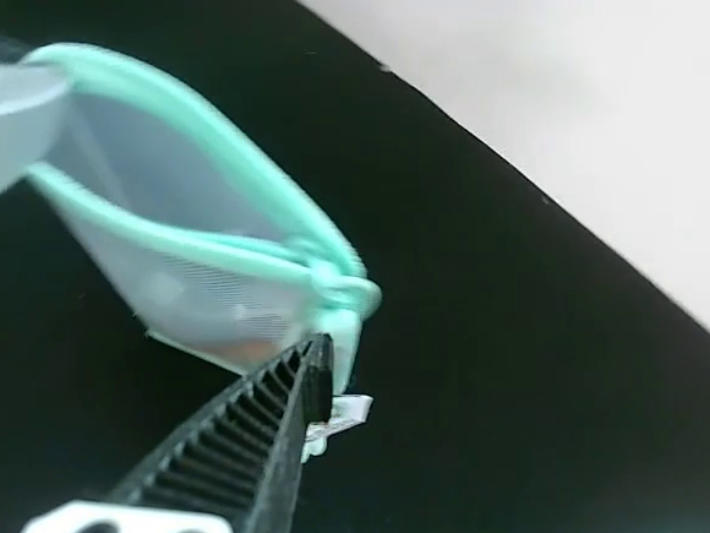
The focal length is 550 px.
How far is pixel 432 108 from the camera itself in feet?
1.55

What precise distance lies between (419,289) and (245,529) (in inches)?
12.72

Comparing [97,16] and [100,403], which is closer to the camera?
[100,403]

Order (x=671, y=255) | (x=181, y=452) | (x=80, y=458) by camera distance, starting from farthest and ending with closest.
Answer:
(x=671, y=255) > (x=80, y=458) > (x=181, y=452)

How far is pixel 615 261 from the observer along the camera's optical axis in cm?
42.7

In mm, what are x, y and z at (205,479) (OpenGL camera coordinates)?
(-24, -34, -89)

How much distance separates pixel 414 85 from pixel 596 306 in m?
0.23

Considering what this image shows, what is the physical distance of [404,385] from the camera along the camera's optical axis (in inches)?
14.24

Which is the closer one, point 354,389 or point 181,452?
point 181,452

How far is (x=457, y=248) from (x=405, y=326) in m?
0.08

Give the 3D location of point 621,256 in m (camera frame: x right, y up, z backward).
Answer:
(0.209, 0.008, -0.429)

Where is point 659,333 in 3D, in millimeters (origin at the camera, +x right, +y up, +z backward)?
(227, -50, -406)

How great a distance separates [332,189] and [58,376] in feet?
0.73

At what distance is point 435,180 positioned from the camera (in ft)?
1.45

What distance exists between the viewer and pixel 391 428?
0.35 meters

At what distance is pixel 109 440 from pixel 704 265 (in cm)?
40.4

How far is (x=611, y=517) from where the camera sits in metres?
0.34

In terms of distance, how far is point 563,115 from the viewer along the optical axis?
1.264ft

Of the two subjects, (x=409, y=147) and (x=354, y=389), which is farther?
(x=409, y=147)

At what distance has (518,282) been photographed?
0.41m

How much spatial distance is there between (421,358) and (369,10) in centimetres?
29.0

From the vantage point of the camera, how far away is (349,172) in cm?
43.6

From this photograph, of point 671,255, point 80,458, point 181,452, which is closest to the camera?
point 181,452
